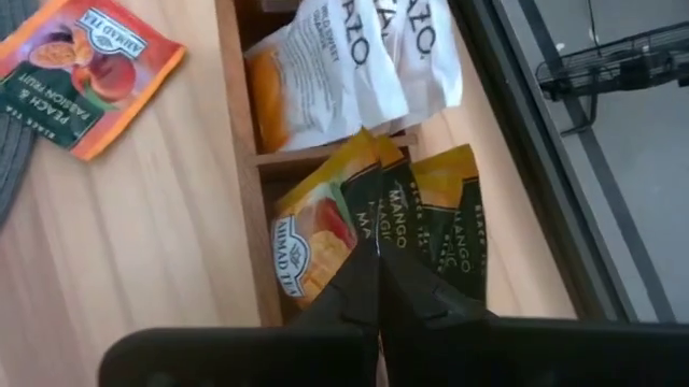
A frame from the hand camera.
Relative to the camera, is the yellow mango packet at 327,232 nearer than point 210,198?
1) No
2) Yes
2) Yes

Is point 659,111 nearer than 300 cm to the camera or not?
1) No
2) Yes
2) Yes

How much is the distance from point 525,62 to point 210,198?
1) 20 cm
2) 10 cm
1) 20 cm

Determine the distance from point 575,74 to point 321,220.
1) 173 cm
2) 118 cm
2) 118 cm

Estimate how far point 659,111 lies from the yellow mango packet at 327,232 in the physical scene.
1) 185 cm
2) 97 cm
1) 185 cm

what is distance of point 575,74 to the camera
1) 145 cm
2) 70 cm
3) 101 cm
3) 101 cm

